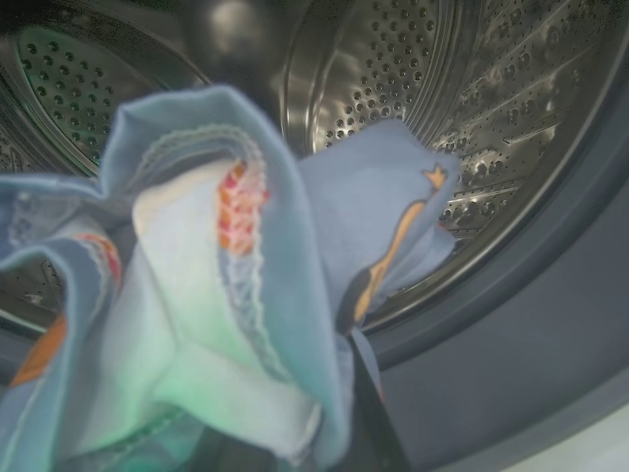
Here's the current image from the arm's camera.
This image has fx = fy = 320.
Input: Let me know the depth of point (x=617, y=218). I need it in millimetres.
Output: It's about 137 millimetres away.
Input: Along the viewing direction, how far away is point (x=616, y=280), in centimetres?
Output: Roughly 13.1 centimetres from the viewpoint.
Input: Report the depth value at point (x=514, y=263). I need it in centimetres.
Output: About 18.1 centimetres from the camera.
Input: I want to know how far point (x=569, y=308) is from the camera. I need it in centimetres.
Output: 14.5 centimetres, roughly.
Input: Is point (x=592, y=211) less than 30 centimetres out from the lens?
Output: yes
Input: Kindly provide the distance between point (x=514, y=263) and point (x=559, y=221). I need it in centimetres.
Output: I'd say 3.1 centimetres.
